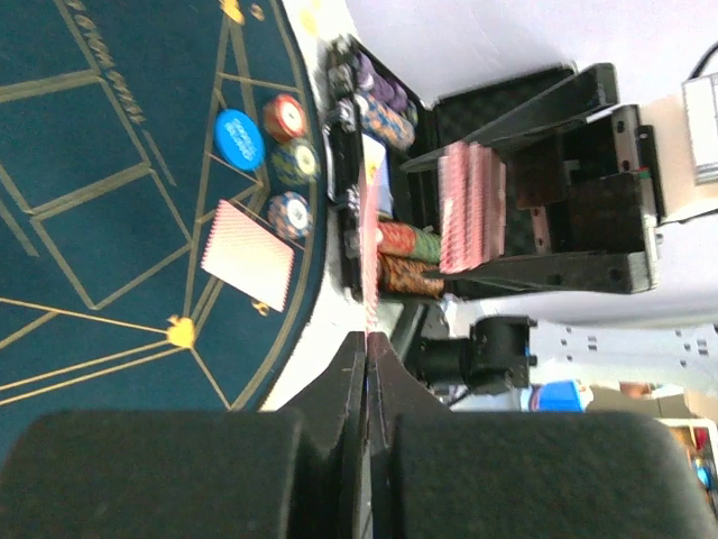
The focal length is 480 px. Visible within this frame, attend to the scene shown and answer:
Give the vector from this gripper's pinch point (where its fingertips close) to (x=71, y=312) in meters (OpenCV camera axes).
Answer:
(-0.168, 0.004, 0.131)

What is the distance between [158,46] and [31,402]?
0.844 ft

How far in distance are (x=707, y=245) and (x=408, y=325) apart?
44.1 centimetres

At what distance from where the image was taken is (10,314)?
254 mm

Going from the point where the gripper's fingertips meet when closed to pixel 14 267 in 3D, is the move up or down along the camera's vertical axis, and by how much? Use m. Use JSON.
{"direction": "up", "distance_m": 0.021}

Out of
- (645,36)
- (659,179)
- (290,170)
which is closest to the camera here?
(659,179)

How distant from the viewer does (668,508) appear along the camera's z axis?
0.029 meters

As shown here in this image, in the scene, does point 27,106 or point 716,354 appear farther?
point 716,354

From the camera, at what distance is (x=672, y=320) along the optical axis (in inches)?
29.43

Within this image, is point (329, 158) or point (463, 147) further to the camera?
point (329, 158)

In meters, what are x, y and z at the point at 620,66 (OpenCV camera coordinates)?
(0.344, -0.266, 0.619)

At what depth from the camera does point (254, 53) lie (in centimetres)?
44.8

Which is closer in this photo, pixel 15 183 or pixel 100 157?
pixel 15 183

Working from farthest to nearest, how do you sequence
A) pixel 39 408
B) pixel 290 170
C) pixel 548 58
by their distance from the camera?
pixel 548 58 > pixel 290 170 > pixel 39 408

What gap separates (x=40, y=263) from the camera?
270 mm

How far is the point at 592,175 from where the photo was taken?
0.266 m

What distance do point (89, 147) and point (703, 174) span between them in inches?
12.96

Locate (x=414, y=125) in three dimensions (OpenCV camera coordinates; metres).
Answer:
(0.077, -0.200, 0.668)

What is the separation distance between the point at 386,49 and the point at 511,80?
0.607 feet

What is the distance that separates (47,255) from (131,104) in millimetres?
122

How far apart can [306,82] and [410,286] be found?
254mm

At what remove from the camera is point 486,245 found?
0.254 m

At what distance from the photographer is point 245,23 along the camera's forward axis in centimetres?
44.5

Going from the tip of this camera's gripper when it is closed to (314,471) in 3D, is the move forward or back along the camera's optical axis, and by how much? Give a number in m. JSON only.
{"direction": "back", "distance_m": 0.105}

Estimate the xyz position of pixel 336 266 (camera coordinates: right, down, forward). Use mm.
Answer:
(-24, -3, 514)

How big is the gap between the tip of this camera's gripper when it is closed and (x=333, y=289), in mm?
358

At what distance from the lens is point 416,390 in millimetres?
92
